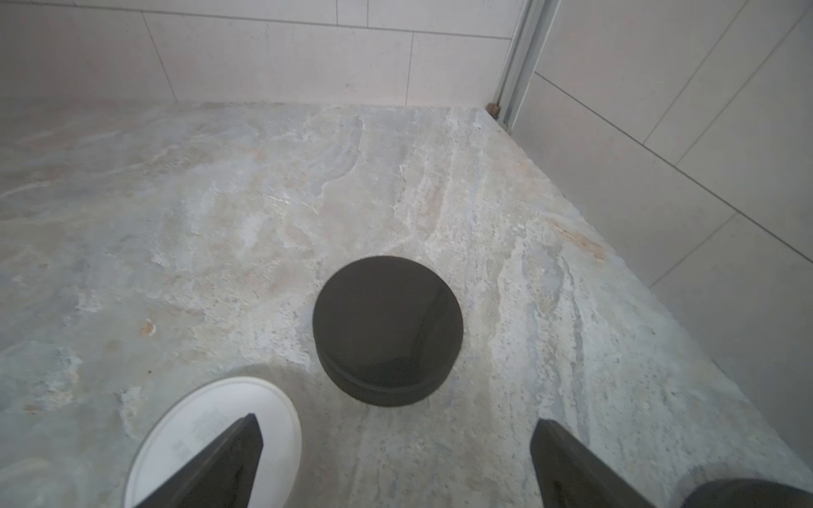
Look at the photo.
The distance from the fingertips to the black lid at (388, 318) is 7 cm.
